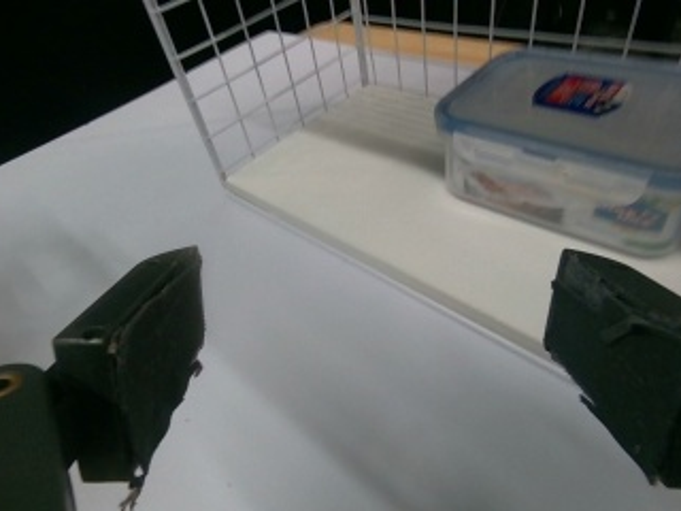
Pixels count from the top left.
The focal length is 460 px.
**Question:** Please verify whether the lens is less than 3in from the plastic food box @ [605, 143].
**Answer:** no

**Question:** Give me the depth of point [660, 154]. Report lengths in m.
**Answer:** 0.179m

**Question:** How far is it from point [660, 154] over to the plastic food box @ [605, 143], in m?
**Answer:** 0.020m

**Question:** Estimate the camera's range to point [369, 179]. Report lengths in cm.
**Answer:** 28.7cm

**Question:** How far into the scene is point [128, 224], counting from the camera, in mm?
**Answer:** 319mm

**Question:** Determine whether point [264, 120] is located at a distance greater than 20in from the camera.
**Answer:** no

